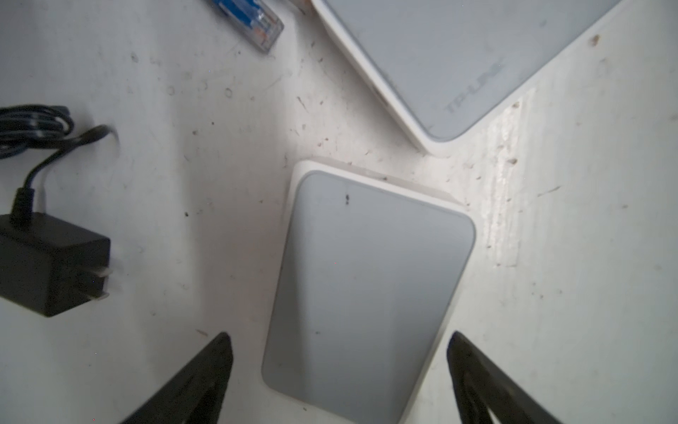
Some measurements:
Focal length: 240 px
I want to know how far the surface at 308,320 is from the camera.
99 millimetres.
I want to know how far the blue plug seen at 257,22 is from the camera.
91 millimetres.
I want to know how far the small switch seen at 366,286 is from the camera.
91 millimetres.
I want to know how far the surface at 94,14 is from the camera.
108 millimetres.
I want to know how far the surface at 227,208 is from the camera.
119 millimetres.
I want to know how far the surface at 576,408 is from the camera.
111 millimetres.
